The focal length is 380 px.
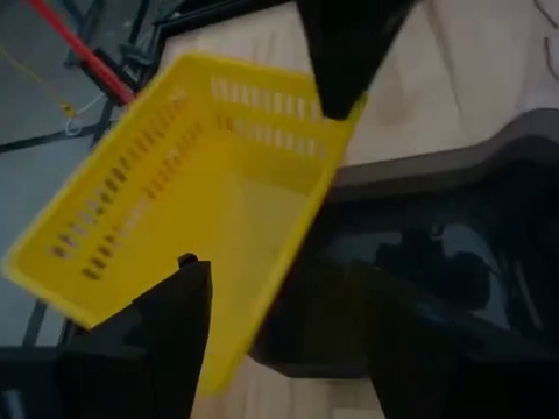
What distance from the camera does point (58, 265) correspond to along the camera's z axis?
20.5 centimetres

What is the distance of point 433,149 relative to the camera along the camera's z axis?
263 millimetres

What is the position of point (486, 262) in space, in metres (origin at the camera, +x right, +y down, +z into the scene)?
(0.163, 0.042, 0.309)

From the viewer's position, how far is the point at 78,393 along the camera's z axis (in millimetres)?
35

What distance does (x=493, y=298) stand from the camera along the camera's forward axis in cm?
29.5

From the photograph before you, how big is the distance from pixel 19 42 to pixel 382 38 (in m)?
3.459

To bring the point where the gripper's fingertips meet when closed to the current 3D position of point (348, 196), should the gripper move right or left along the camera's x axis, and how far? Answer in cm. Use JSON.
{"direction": "right", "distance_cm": 5.2}

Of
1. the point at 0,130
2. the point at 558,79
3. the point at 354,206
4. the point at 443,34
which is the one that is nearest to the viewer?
the point at 354,206

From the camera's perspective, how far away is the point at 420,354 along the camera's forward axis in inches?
2.85

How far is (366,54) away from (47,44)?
10.259ft

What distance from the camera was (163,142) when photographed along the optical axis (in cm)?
25.5

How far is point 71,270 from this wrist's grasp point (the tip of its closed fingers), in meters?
0.162

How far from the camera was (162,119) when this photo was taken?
250mm

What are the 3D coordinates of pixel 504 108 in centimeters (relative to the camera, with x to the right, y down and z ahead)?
(22.0, -9.9, 38.4)

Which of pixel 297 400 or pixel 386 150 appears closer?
pixel 297 400

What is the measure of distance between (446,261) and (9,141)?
251.9cm

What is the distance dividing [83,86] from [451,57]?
227.9 centimetres

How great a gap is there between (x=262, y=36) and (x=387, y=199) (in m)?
0.365

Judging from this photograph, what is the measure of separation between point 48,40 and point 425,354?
3.285 metres

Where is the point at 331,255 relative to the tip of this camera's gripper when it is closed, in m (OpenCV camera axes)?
(0.044, 0.021, 0.233)

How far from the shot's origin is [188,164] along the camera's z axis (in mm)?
273

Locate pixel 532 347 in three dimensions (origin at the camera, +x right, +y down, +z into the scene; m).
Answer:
(0.041, 0.022, 0.064)

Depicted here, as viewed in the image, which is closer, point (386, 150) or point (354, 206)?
point (354, 206)

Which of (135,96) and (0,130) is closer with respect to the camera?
(135,96)

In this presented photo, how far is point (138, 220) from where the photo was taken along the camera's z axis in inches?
9.78

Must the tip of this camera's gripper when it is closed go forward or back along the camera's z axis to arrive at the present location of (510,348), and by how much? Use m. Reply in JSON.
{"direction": "back", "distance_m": 0.047}

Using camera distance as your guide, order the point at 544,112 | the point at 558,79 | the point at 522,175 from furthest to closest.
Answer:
the point at 558,79 > the point at 522,175 > the point at 544,112
